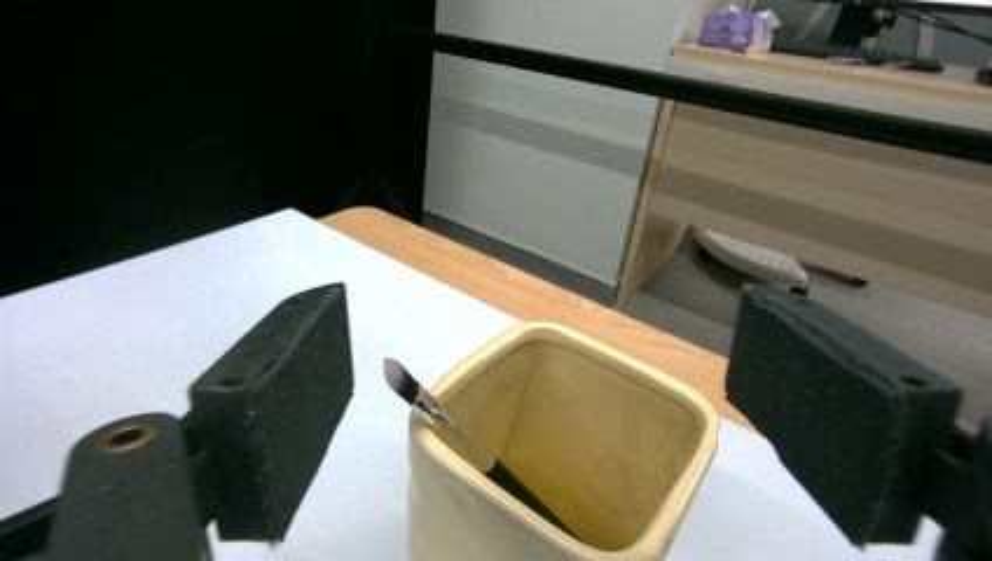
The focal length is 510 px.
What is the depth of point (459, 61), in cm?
153.2
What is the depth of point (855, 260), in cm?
116.9
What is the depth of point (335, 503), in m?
0.245
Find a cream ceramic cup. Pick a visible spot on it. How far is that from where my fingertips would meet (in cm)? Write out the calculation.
Where the fingertips would meet: at (535, 309), depth ≈ 11.2 cm
Cream ceramic cup: at (593, 426), depth ≈ 20.7 cm
Forward = object depth − fingertip depth = 20.7 − 11.2 = 9.5 cm
Right of the fingertips ≈ 3.1 cm
Down from the fingertips ≈ 5.3 cm
Total distance = √(forward² + right² + down²) = √(9.5² + 3.1² + 5.3²) = 11.3 cm
